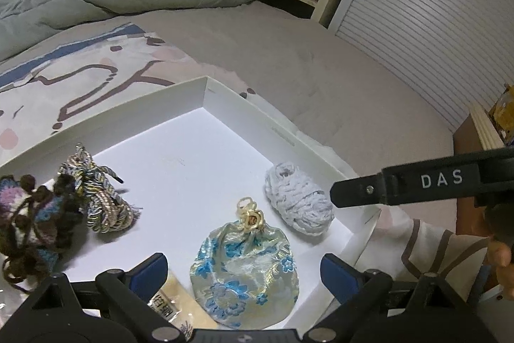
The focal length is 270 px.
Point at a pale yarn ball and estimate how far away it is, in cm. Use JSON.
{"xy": [298, 202], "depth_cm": 24.2}
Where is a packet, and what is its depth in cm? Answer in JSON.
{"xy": [173, 305], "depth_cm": 16.9}
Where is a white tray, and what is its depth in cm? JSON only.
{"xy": [205, 92], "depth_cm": 33.6}
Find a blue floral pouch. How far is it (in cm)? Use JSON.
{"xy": [245, 277], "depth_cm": 19.3}
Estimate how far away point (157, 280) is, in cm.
12.3
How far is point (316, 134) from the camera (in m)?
0.421
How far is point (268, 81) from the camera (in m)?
0.484
